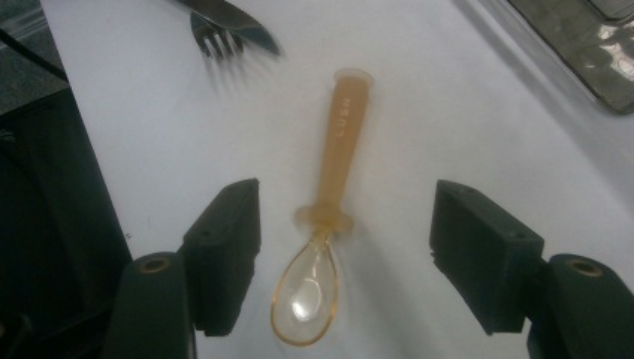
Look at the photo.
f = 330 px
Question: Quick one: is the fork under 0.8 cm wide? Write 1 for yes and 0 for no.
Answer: 0

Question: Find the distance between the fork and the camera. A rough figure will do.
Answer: 19 cm

